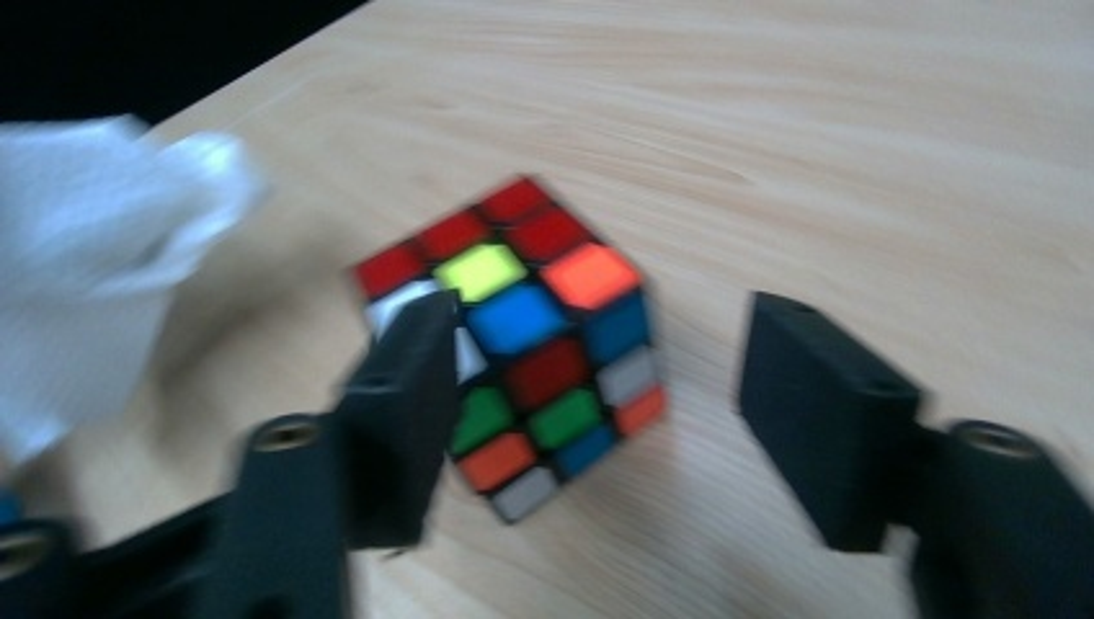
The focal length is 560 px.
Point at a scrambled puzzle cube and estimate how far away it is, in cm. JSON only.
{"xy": [561, 383], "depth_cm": 12.4}
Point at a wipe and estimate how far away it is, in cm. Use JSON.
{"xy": [119, 205], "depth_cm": 16.3}
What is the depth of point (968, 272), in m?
0.164
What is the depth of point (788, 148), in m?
0.223
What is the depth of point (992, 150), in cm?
19.5
